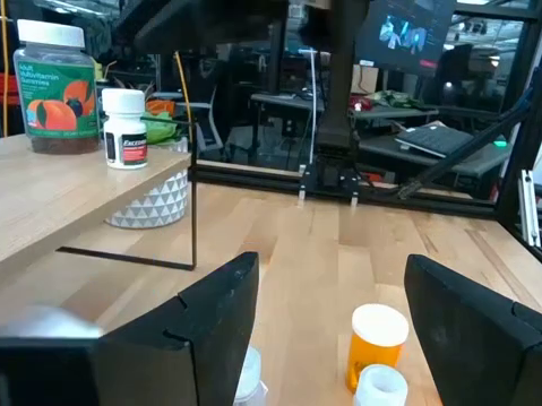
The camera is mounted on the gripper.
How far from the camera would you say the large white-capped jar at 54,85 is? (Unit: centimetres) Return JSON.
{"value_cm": 32.6}
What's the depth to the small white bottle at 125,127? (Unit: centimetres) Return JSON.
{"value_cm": 31.6}
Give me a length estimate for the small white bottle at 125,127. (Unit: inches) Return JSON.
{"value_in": 2.7}
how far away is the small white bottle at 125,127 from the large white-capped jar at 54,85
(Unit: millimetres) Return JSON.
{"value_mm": 81}
